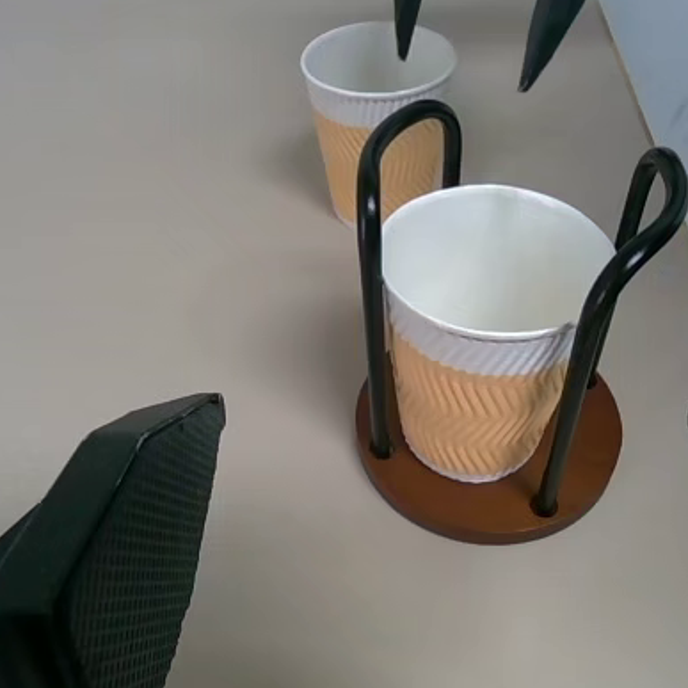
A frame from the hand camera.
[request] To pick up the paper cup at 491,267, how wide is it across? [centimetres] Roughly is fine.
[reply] It's about 6 centimetres across.
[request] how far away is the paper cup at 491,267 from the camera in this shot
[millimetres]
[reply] About 253 millimetres.
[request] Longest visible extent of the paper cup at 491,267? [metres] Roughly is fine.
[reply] Somewhere around 0.10 metres.
